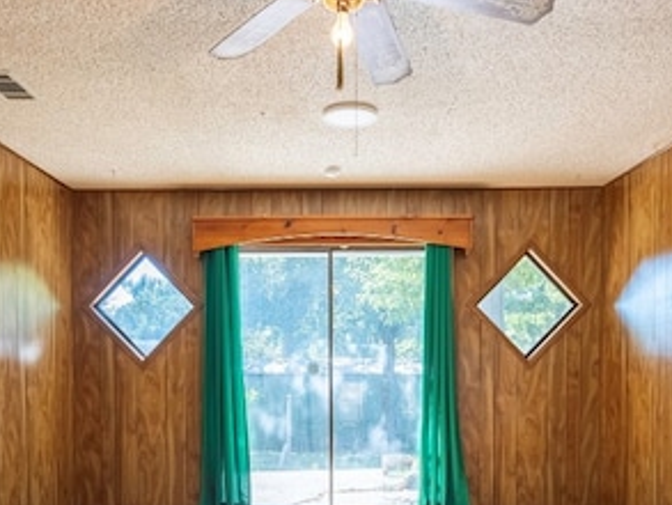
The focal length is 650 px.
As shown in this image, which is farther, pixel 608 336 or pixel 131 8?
pixel 608 336

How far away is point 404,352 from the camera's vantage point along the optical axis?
4946 millimetres

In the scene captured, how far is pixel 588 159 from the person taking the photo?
4.24 meters

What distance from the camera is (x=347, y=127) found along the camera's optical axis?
3.59m

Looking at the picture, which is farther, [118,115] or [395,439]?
[395,439]

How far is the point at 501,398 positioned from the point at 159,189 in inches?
119

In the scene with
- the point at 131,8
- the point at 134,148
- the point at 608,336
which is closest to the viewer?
the point at 131,8

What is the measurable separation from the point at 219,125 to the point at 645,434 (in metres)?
3.25

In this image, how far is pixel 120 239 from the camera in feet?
16.4

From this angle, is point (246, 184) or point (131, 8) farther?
point (246, 184)

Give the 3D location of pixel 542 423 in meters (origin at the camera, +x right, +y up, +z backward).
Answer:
(1.55, -1.29, -4.79)

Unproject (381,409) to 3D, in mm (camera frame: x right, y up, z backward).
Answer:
(352, -1213, -4907)

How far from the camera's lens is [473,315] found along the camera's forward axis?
16.0 ft

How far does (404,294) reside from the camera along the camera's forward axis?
499 cm

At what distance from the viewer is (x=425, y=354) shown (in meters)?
4.82

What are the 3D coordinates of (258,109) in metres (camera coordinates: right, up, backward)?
(-0.39, 0.70, -3.34)

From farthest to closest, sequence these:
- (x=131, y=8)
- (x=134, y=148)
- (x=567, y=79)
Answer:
(x=134, y=148) → (x=567, y=79) → (x=131, y=8)

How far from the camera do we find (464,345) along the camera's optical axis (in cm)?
487

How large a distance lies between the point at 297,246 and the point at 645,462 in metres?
2.83

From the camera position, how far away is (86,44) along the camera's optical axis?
264cm

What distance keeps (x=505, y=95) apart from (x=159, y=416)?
337cm

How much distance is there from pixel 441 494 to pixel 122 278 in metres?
2.89

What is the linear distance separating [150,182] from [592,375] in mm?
3556
